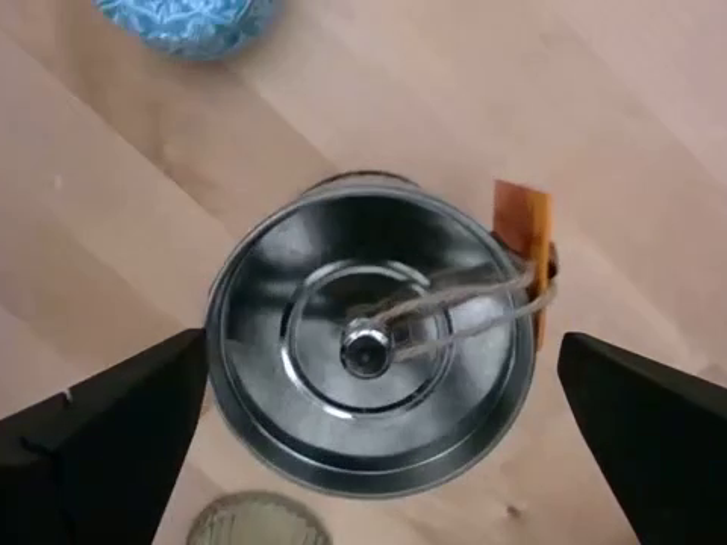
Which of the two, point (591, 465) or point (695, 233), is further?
point (591, 465)

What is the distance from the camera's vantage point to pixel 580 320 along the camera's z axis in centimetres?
20.3

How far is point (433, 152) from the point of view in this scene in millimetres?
189

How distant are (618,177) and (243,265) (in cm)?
16.0

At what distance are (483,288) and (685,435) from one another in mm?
38

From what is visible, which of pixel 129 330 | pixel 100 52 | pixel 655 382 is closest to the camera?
pixel 655 382

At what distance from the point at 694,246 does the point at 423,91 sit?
12.2 cm

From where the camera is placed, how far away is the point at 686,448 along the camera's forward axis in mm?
75

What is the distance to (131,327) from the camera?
0.20 meters

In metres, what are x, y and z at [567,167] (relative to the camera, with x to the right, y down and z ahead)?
(0.077, -0.040, 0.190)

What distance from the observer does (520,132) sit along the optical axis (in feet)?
0.62

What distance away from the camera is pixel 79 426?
2.44 inches

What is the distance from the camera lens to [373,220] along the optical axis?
91 millimetres

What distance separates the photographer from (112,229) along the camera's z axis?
19.5 cm

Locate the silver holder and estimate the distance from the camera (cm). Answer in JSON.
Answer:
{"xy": [371, 351], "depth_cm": 9.0}

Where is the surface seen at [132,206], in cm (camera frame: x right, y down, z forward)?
(-9.3, -2.7, 19.3)

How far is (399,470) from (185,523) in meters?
0.17

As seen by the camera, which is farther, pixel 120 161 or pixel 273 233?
pixel 120 161
